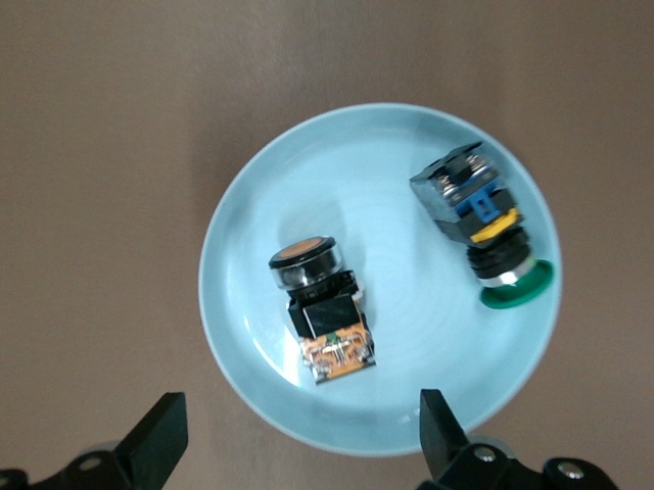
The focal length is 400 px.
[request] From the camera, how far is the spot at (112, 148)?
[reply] 206 mm.
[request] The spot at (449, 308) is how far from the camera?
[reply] 223 mm.
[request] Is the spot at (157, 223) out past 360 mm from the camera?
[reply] No.
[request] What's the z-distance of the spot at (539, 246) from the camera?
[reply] 202 mm.
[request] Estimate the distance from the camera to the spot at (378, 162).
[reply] 207 mm.
